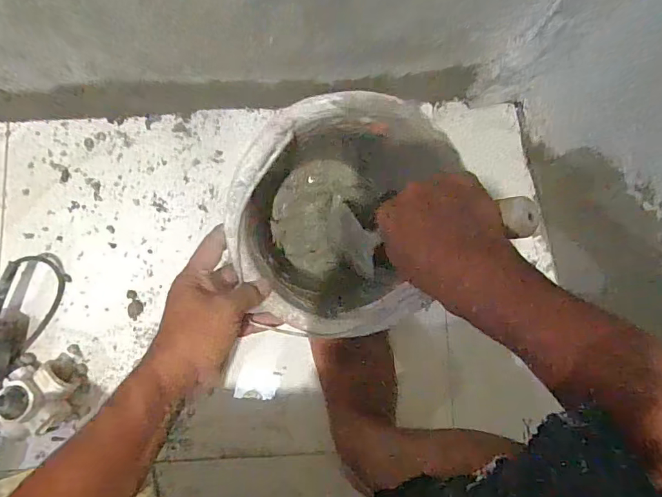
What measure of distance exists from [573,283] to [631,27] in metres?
0.313

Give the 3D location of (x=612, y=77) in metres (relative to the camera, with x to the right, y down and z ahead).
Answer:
(0.300, -0.182, 0.480)

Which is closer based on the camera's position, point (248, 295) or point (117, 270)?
point (248, 295)

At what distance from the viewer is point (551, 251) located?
638 millimetres

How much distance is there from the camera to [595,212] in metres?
0.544

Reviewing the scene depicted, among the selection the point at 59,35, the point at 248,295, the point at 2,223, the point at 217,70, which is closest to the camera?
the point at 248,295

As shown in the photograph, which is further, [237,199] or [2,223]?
[2,223]

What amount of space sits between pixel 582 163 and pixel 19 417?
0.729 m

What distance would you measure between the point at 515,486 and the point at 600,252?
0.379m

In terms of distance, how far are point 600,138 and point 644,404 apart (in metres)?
0.352

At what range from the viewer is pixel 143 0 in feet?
1.408

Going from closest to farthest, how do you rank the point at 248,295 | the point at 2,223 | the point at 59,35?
the point at 248,295 < the point at 59,35 < the point at 2,223

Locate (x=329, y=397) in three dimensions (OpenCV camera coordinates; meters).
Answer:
(-0.002, 0.186, 0.565)

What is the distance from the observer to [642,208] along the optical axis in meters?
0.471

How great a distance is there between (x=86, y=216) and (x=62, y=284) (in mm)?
96

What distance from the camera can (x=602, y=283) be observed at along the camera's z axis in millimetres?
542

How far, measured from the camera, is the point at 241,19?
0.465m

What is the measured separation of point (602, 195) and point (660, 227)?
8.4 cm

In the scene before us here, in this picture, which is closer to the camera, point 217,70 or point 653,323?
point 653,323

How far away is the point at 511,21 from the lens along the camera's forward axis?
1.602 feet

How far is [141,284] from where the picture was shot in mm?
605

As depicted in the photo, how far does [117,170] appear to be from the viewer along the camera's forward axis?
2.035 ft

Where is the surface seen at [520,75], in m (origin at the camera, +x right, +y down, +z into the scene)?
(0.237, -0.216, 0.563)
